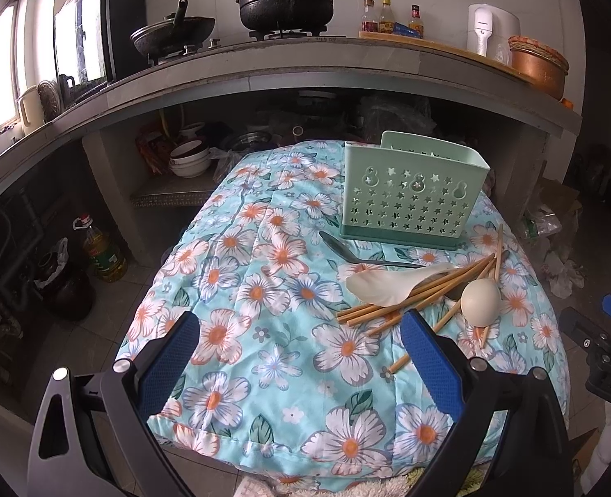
Operator: The spot at pixel [398, 127] — depth?
Robot: About 63.3 centimetres
Operator: how far away is the spot at pixel [290, 135] from the camera in this shot
Robot: About 83.9 centimetres
Operator: Guess how far the spot at pixel [359, 320] is from the lens.
Robot: About 25.0 centimetres
Operator: Find the depth of the spot at pixel [178, 165].
Robot: About 77.1 centimetres
Operator: Report the depth value at the spot at pixel [426, 334].
Robot: About 8.8 centimetres
Operator: Of the spot at pixel [274, 83] and the spot at pixel [389, 406], which sits deeper in the scene?
Robot: The spot at pixel [274, 83]
